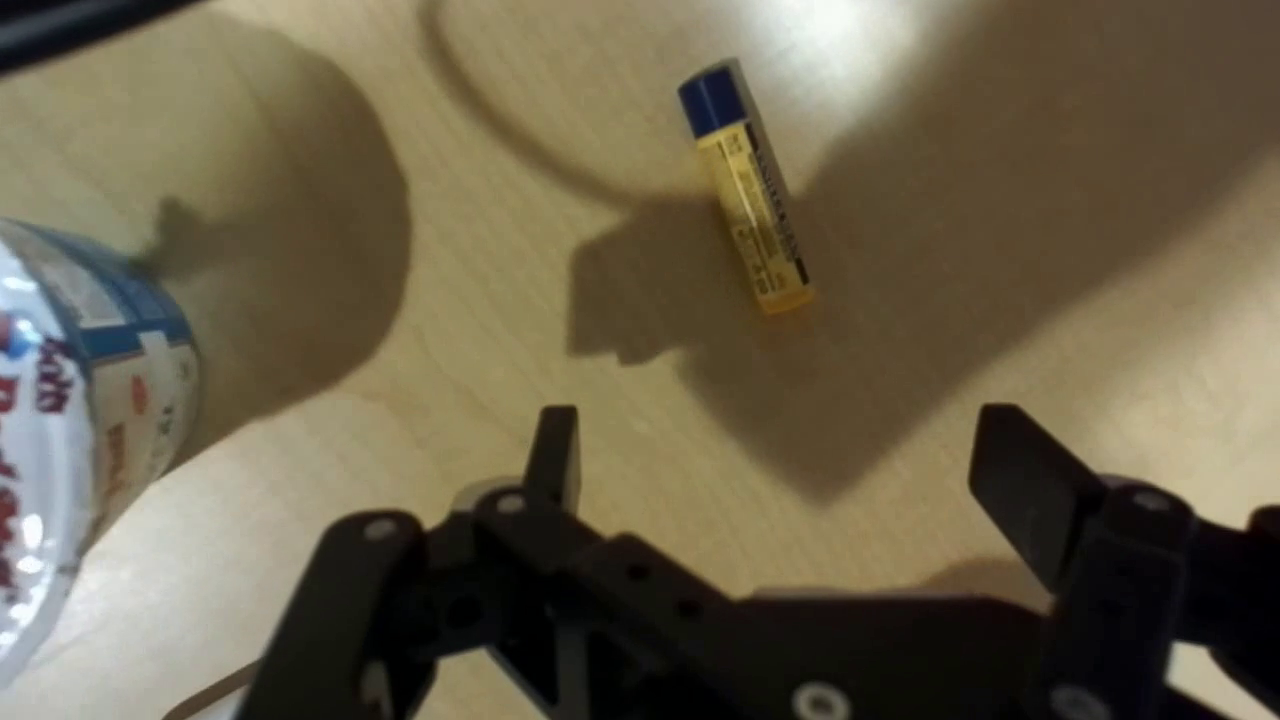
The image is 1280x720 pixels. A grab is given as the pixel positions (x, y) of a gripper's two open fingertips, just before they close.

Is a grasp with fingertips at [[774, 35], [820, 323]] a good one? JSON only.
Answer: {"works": false, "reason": "slips"}

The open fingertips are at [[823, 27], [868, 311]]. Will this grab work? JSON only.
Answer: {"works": false, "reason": "misses"}

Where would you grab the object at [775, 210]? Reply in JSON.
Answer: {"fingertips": [[679, 222], [793, 173]]}

